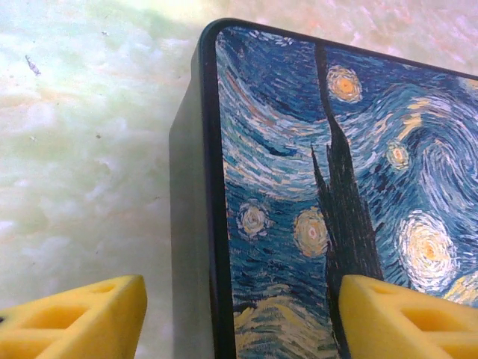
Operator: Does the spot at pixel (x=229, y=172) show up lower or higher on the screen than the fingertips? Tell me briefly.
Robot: In the shot, the spot at pixel (x=229, y=172) appears higher than the fingertips.
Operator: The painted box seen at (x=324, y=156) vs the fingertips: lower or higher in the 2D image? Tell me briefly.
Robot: The painted box seen at (x=324, y=156) is higher in the 2D image.
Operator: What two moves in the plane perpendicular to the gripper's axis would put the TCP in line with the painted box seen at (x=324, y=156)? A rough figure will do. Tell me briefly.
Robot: You'd move 1 inch right and 1 inch up.
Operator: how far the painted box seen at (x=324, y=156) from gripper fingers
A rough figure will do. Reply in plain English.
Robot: Distance from the fingertips to the painted box seen at (x=324, y=156): 2 inches.
